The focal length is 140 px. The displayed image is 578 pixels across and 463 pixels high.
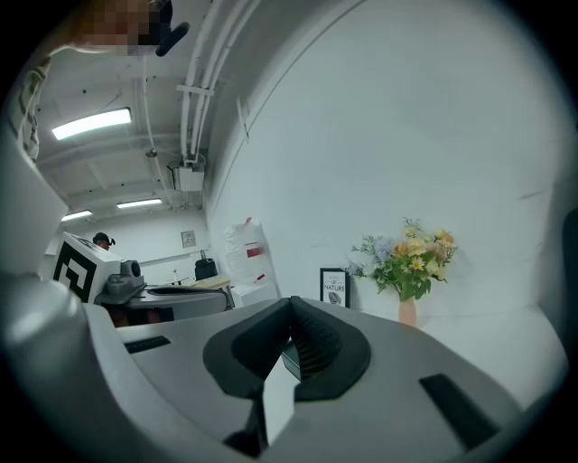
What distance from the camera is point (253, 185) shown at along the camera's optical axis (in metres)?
1.108

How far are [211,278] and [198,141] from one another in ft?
7.392

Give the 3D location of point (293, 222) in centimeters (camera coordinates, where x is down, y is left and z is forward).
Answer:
(-3.1, -2.6, 76.3)

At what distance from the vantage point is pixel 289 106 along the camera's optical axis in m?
0.639

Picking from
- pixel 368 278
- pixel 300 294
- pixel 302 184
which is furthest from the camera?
pixel 300 294

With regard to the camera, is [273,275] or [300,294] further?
[273,275]

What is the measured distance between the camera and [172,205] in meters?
3.575

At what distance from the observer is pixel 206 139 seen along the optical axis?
217.1cm

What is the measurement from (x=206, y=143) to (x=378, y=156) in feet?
10.184

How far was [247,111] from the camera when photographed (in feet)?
3.517

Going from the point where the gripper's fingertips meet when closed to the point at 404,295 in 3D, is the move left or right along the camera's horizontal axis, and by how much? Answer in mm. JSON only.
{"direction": "right", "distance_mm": 248}

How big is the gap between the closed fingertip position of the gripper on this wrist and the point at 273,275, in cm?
98.6

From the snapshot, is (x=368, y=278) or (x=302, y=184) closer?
(x=368, y=278)

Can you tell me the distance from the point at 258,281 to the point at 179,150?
2830 millimetres

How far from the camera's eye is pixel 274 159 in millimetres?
828

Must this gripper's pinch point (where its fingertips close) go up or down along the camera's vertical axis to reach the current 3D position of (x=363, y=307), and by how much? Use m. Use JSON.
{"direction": "down", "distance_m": 0.275}

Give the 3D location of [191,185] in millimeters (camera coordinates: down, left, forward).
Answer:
(-989, 2276, 2690)

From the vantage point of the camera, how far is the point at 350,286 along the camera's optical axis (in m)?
0.522

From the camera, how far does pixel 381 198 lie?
393mm

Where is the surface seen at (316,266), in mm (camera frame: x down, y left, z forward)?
(191, -138, 669)

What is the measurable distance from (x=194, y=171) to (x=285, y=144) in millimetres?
2580

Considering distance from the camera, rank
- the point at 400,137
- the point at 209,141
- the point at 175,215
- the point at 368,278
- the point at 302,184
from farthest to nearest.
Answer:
1. the point at 175,215
2. the point at 209,141
3. the point at 302,184
4. the point at 368,278
5. the point at 400,137

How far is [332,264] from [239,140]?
146.9 cm

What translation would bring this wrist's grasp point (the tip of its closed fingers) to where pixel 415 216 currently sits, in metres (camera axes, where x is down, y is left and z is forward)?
(-0.088, -0.381, 0.210)

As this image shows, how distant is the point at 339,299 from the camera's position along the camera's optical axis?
1.708ft

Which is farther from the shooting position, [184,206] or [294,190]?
[184,206]

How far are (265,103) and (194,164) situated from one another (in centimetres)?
224.6
